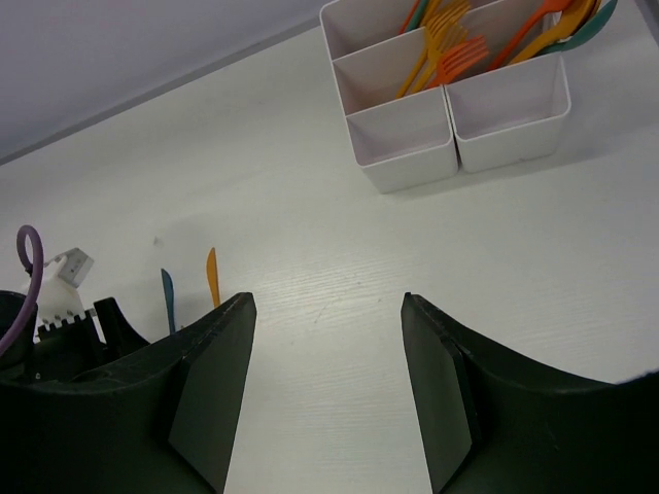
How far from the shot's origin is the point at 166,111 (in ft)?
2.10

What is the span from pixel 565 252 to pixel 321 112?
0.32 m

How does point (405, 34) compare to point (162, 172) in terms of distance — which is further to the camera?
point (162, 172)

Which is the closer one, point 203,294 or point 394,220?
point 394,220

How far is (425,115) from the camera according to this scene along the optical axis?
39.6 centimetres

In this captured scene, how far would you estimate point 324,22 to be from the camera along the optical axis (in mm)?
390

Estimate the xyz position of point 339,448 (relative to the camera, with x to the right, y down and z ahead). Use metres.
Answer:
(0.013, 0.199, 0.395)

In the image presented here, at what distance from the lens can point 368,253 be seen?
441 millimetres

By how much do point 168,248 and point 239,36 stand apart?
1.103ft

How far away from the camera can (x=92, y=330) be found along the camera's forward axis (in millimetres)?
408

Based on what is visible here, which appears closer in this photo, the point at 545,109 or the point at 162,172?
the point at 545,109

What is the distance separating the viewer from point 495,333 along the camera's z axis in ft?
1.22

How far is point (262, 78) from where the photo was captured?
57.8 cm

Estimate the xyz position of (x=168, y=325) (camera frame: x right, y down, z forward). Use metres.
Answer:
(-0.202, 0.103, 0.518)

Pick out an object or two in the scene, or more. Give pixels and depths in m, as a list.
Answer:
- white plastic six-compartment tray (407,175): 0.416 m

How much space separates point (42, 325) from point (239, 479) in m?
0.25

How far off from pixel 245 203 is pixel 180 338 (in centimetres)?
43.9

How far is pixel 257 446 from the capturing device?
0.43 m
